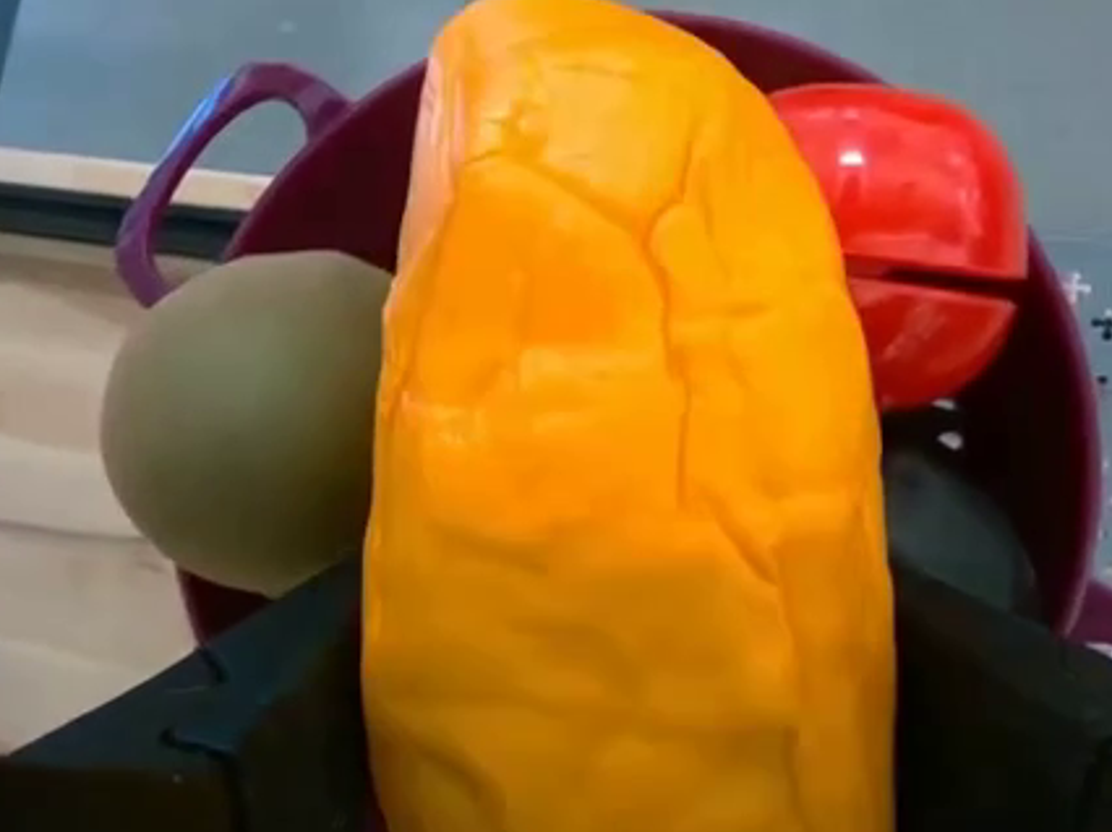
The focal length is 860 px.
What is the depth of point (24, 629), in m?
0.378
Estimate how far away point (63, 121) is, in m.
1.419
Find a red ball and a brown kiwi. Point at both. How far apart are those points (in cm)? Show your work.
Red ball: pixel (901, 194), depth: about 11.7 cm
Brown kiwi: pixel (249, 418), depth: about 11.2 cm
Difference in the image plane: about 9.3 cm
Depth difference = 11.7 - 11.2 = 0.5 cm
Distance = sqrt(difference in the image plane^2 + depth difference^2) = sqrt(9.3^2 + 0.5^2) = 9.3 cm
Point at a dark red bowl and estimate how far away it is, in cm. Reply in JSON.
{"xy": [1032, 470], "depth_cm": 13.3}
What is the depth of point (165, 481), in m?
0.115
